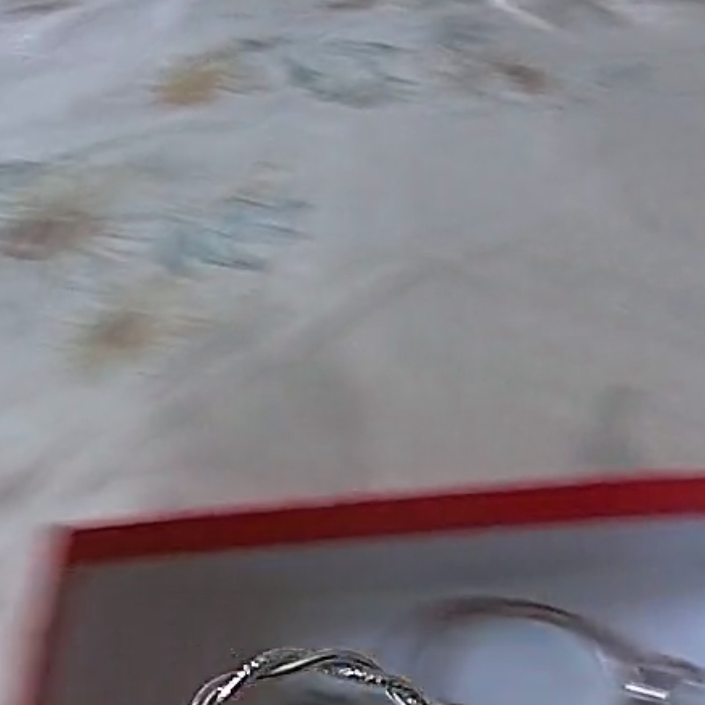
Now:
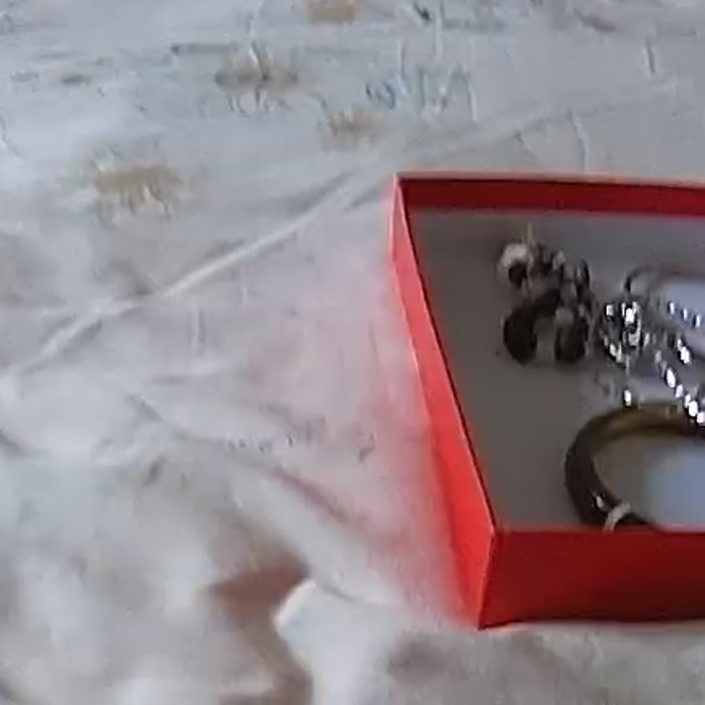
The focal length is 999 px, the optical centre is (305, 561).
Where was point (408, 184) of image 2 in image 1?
[82, 537]
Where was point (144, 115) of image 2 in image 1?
out of view
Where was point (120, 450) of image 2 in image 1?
out of view
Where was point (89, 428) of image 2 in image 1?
out of view
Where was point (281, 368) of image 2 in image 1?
out of view
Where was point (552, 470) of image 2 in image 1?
out of view
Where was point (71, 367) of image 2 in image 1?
out of view
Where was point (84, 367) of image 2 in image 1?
out of view
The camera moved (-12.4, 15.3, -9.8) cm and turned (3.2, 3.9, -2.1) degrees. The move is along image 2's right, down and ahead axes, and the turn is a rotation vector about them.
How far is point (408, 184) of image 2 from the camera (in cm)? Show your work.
Same point in image 1: (82, 537)
Lens distortion: too large to triangulate
Depth ~ 36.9 cm
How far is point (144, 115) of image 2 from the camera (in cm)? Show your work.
Same point in image 1: out of view, so can't triangulate
Depth ~ 51.9 cm
